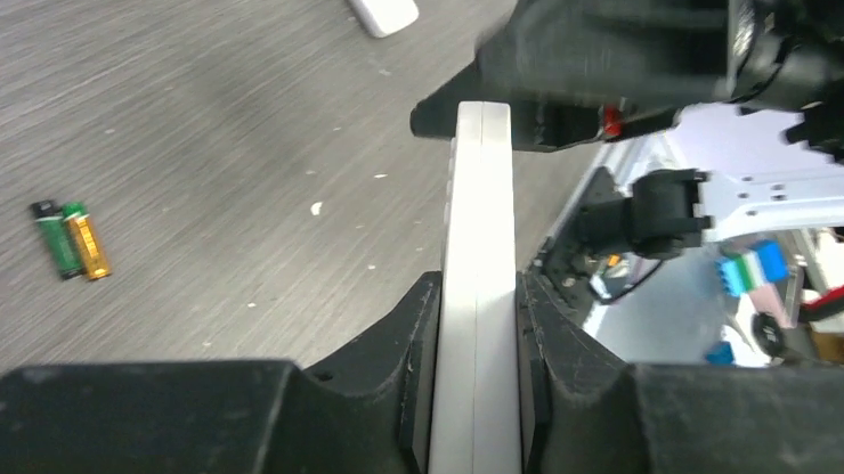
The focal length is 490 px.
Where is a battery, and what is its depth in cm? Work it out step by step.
Pixel: (45, 209)
Endpoints: (42, 201), (73, 276)
Size in pixels = √((73 - 42)² + (276 - 201)²) = 81 px
Physical size ≈ 4.2 cm
Distance = focal length · physical size / size in pixels = 490 · 4.2 / 81 = 25.4 cm
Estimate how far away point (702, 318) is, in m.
0.779
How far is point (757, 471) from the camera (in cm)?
3.0
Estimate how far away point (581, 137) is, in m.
0.237
